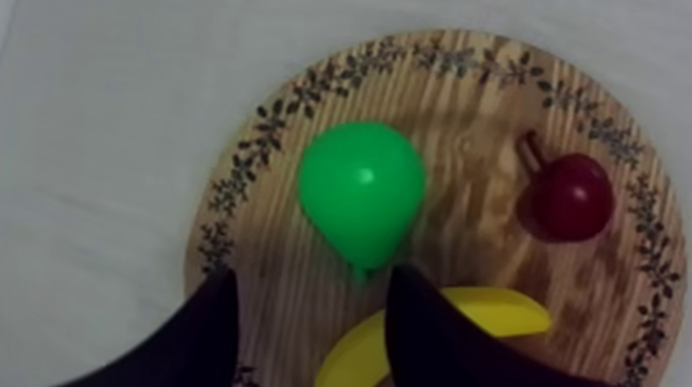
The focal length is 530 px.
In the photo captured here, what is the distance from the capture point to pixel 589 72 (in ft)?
1.028

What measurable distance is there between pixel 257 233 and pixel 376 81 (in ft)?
0.402

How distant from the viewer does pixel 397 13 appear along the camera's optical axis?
33.4 centimetres

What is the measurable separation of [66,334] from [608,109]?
422 millimetres

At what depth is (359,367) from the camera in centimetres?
29.9

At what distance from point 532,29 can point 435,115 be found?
88 millimetres

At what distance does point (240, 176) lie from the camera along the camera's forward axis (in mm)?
334

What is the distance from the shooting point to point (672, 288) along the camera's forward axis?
297mm

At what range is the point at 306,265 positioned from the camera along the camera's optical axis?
0.336 metres

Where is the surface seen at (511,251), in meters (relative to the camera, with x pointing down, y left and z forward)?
(0.037, -0.105, 0.323)

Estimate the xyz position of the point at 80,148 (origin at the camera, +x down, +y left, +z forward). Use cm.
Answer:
(-3.4, 20.0, 36.6)

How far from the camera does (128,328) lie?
357mm

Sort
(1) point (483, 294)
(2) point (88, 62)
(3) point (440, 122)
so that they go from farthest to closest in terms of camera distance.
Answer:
1. (2) point (88, 62)
2. (3) point (440, 122)
3. (1) point (483, 294)

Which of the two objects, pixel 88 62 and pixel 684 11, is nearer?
pixel 684 11

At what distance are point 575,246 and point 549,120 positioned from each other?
0.081 metres

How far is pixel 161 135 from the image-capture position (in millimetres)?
356

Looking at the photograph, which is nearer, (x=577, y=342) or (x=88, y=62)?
(x=577, y=342)

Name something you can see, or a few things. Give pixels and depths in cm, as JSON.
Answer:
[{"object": "pear", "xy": [361, 190], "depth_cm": 27.5}]
